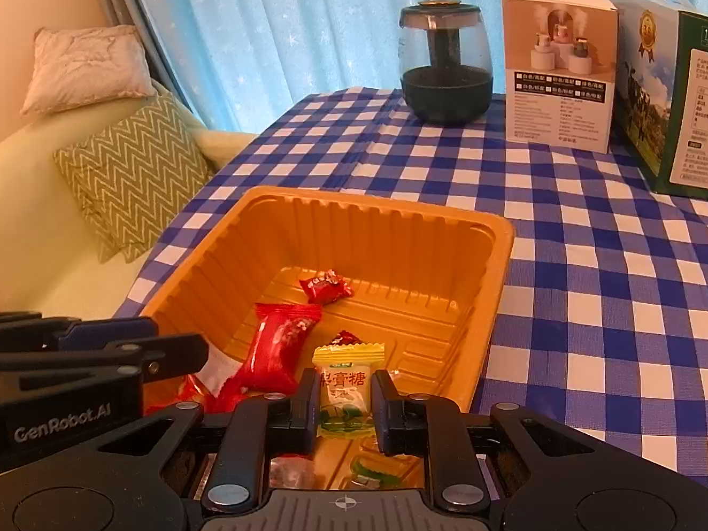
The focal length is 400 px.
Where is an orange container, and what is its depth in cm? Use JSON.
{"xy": [424, 269], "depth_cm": 28.6}
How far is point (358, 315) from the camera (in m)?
0.29
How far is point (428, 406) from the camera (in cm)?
9.3
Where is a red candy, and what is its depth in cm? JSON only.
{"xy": [326, 288], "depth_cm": 29.7}
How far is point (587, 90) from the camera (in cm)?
34.9
